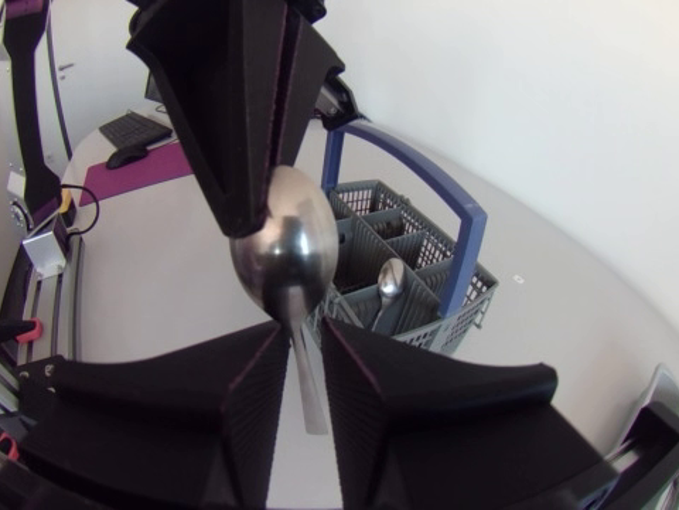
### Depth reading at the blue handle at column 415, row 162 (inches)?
9.1 inches

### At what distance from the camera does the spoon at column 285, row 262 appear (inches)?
3.0 inches

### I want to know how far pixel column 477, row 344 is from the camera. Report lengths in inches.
14.5 inches

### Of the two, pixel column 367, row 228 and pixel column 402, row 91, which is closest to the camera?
Pixel column 367, row 228

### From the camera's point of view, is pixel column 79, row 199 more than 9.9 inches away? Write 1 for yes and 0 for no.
1

